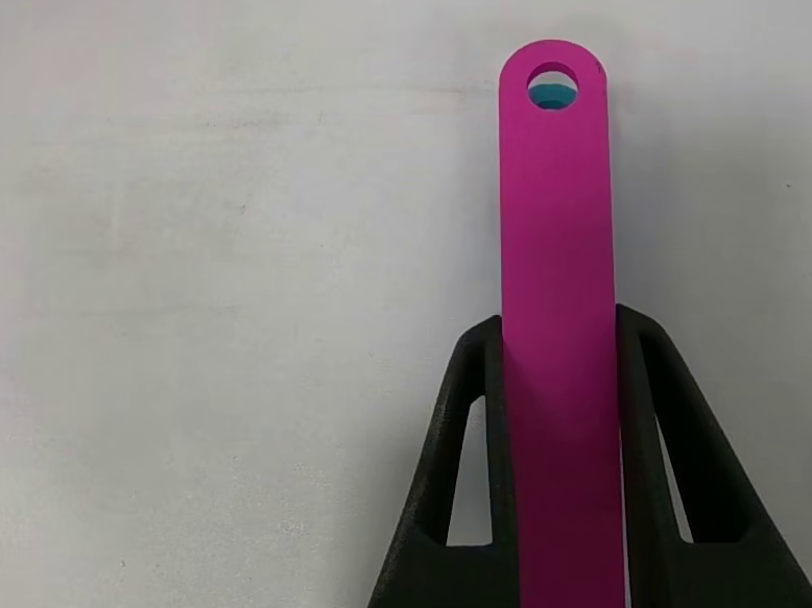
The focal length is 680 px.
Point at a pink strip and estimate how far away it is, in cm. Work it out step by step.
Location: (555, 242)
Edges: (504, 354), (615, 350)
Size in the image = √((615 - 504)² + (354 - 350)²) = 111 px
Real size ≈ 1.9 cm
Distance from the camera = focal length · real size / size in the image = 680 · 1.9 / 111 = 11.6 cm
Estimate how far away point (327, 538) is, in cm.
13.3
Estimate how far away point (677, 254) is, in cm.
13.5
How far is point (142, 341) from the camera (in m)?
0.142
